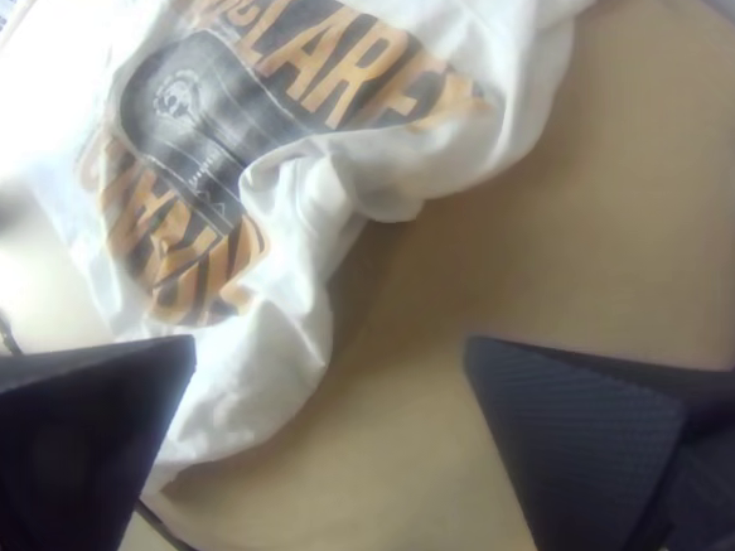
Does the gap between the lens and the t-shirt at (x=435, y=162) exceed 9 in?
yes
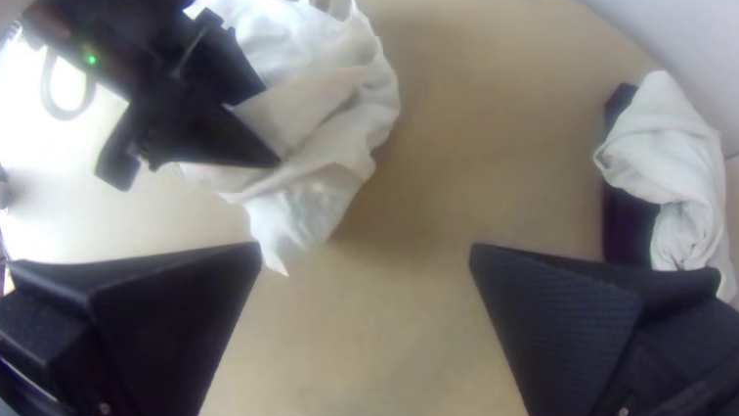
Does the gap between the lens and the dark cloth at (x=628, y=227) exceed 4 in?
yes
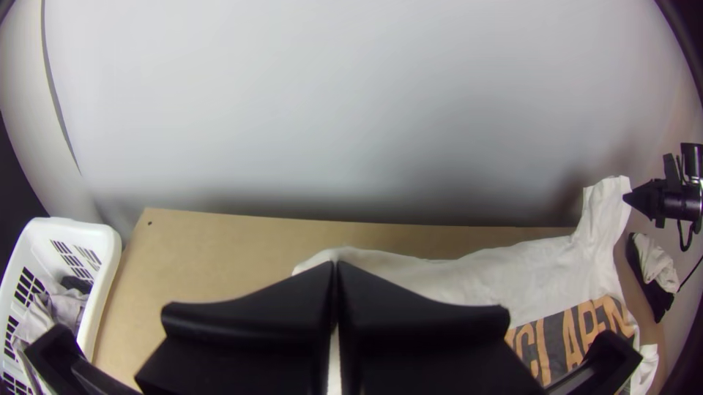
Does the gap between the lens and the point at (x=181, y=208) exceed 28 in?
no
